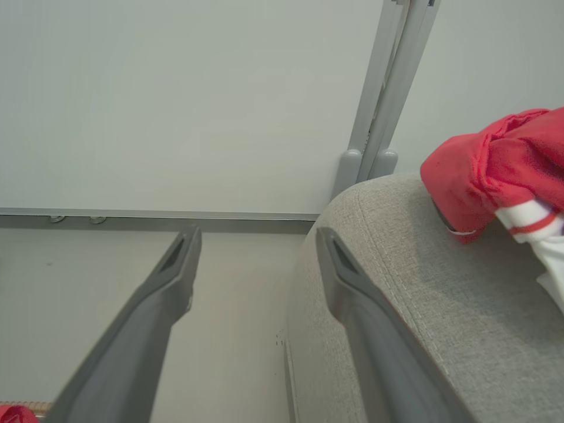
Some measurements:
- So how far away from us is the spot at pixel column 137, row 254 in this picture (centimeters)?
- 62.9 centimeters.
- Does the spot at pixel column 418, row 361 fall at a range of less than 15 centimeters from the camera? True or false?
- True
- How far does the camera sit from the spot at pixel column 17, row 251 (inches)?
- The camera is 23.2 inches from the spot at pixel column 17, row 251.
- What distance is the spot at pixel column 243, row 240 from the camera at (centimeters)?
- Roughly 70.1 centimeters from the viewpoint.
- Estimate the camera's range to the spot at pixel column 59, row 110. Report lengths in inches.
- 18.6 inches, roughly.
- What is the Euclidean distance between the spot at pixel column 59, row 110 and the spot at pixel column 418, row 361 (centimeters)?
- Roughly 62.9 centimeters in a straight line.
